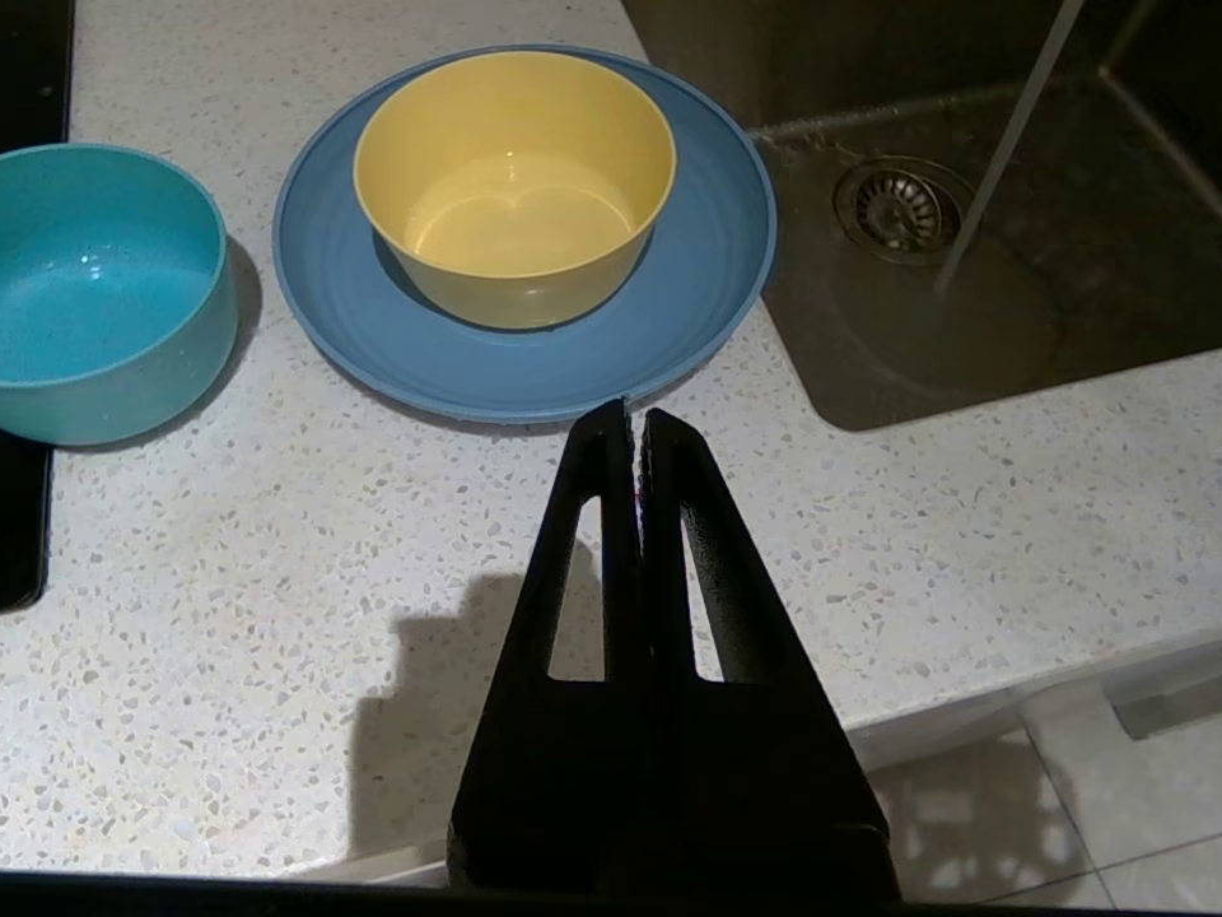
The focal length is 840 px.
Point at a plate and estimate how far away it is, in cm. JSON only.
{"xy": [462, 371], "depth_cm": 33.3}
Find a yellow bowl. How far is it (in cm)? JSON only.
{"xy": [513, 163], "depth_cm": 37.8}
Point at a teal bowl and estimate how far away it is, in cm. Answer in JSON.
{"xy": [50, 282], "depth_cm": 34.5}
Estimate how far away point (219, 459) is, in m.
0.33
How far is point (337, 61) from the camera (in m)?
0.43
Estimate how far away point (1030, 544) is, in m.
0.30
